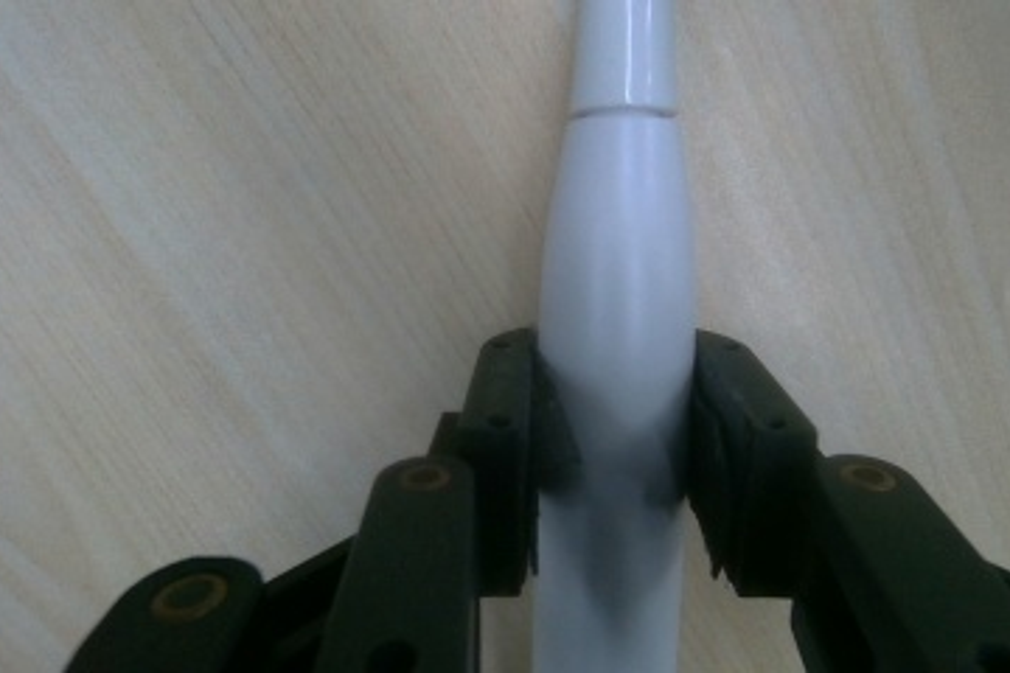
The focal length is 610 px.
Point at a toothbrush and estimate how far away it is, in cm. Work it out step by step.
Position in the image: (615, 321)
Endpoints: (539, 335), (693, 338)
Size in the image = √((693 − 539)² + (338 − 335)²) = 154 px
Actual size ≈ 2.2 cm
Distance from the camera = focal length × actual size / size in the image = 610 × 2.2 / 154 = 8.7 cm
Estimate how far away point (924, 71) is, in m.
0.10
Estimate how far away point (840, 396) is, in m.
0.12
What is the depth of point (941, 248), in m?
0.11
